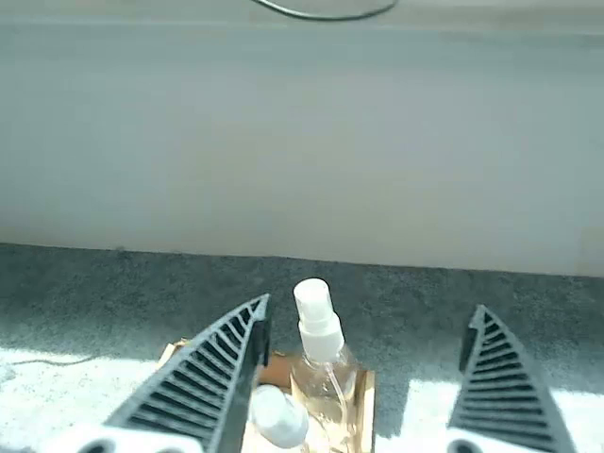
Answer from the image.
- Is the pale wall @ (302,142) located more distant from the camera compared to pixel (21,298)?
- No.
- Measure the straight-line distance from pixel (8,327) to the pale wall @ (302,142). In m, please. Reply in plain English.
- About 0.312m apart.
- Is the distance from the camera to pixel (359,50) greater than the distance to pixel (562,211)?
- No.
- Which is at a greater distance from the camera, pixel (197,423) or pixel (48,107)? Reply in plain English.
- Pixel (48,107) is the farther one.
